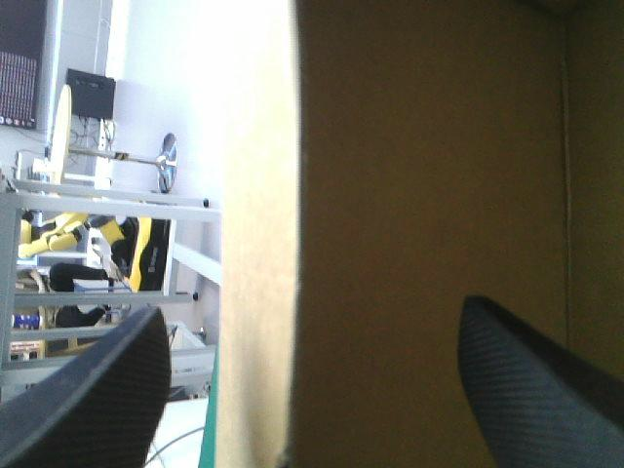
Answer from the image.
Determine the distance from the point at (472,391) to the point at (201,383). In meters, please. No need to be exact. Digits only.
2.3

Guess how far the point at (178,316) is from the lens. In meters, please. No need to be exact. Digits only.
3.0

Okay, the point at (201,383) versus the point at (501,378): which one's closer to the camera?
point at (501,378)

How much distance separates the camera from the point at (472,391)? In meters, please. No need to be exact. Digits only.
0.1

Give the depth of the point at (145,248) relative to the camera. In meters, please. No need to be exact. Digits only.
3.0

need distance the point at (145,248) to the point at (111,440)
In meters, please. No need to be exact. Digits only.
3.1

